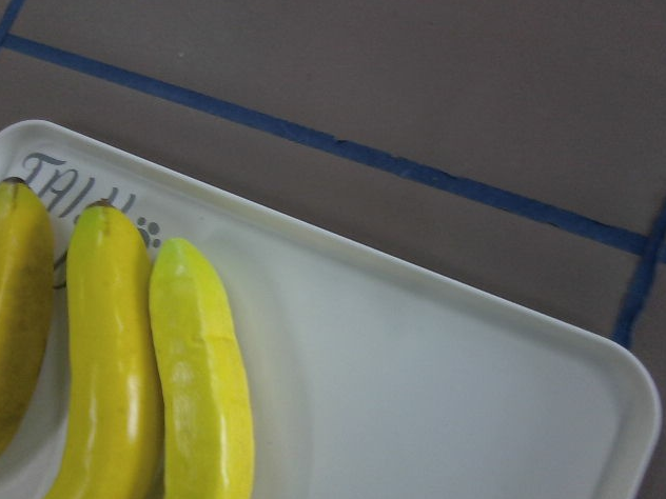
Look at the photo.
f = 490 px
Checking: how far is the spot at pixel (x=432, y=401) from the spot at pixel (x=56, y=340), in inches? 8.0 inches
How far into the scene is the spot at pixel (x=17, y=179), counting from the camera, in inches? 10.4 inches
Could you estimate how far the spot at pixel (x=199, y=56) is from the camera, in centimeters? 28.6 centimeters
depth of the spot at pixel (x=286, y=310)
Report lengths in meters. 0.252 meters
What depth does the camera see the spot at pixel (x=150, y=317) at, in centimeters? 23.6 centimeters
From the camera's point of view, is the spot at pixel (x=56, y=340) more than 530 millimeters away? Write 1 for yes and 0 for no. 0
